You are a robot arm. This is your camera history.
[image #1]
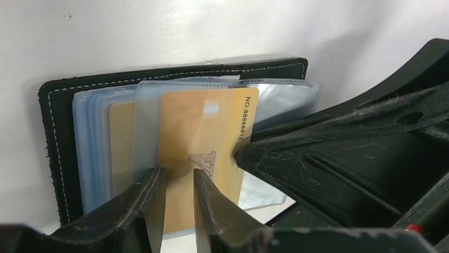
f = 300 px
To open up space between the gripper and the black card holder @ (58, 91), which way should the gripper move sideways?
right
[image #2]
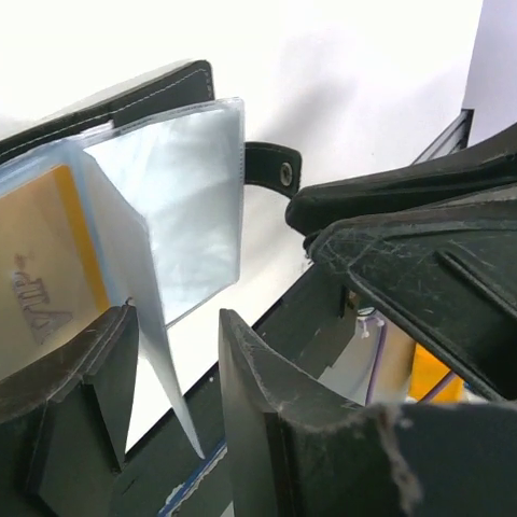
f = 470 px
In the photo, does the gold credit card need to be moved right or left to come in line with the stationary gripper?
right
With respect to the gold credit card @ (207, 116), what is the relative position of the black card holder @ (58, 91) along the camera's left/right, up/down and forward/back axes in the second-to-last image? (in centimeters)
left: 6.2 cm, up: 0.8 cm and back: 3.1 cm
